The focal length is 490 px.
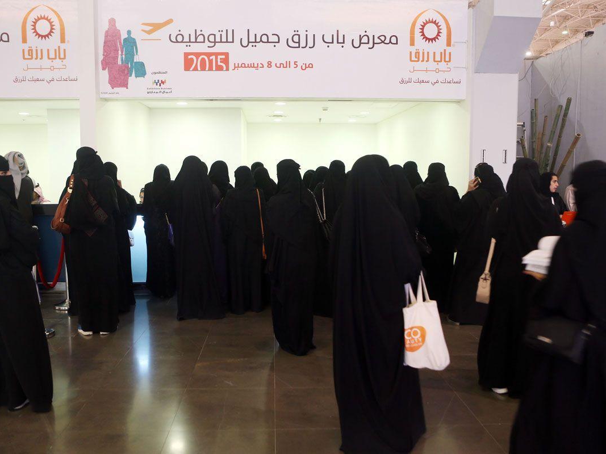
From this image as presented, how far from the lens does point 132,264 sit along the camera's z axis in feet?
20.8

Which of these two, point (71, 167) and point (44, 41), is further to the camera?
point (71, 167)

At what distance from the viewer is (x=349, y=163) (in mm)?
10991

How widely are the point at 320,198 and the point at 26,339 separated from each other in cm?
313

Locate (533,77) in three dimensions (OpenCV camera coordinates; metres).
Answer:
(4.84, -3.15, 10.38)

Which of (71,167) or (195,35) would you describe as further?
(71,167)

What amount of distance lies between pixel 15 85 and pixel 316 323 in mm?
4523

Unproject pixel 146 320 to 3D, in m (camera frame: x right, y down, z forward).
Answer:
(-1.66, 1.00, 5.15)

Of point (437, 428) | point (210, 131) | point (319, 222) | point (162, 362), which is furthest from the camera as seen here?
point (210, 131)

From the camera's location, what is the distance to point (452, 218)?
5160 mm

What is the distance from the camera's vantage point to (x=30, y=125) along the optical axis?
1181cm

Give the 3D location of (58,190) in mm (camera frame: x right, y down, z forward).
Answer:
(-4923, -737, 9735)

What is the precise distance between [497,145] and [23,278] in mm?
5404

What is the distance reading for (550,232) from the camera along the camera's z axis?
3.15 m

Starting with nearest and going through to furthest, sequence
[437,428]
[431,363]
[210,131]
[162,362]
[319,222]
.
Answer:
[431,363] → [437,428] → [162,362] → [319,222] → [210,131]

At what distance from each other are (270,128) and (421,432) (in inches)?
340

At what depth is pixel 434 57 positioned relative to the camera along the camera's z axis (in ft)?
19.5

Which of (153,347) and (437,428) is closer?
(437,428)

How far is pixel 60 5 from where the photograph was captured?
18.6 ft

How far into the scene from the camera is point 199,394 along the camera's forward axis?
11.2ft

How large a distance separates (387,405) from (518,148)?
8.94m

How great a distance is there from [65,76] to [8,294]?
12.1 feet

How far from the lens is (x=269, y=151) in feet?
35.0
